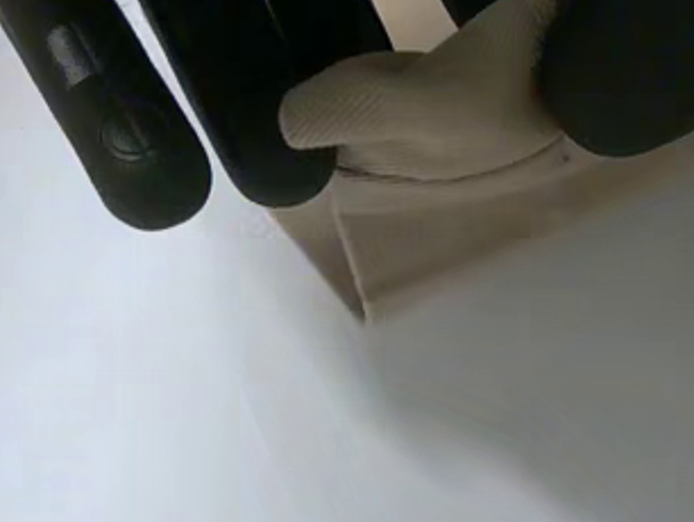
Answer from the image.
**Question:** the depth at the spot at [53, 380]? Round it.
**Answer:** 29 centimeters

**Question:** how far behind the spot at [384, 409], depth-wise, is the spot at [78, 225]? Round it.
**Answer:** 15 centimeters

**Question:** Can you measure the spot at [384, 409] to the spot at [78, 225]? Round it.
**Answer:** 19 centimeters

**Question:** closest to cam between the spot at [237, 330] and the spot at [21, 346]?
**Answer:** the spot at [237, 330]

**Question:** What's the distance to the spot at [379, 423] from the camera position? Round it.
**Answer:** 19 centimeters

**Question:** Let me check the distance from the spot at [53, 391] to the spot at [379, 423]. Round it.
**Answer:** 15 centimeters

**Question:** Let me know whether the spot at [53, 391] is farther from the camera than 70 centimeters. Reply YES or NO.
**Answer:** NO

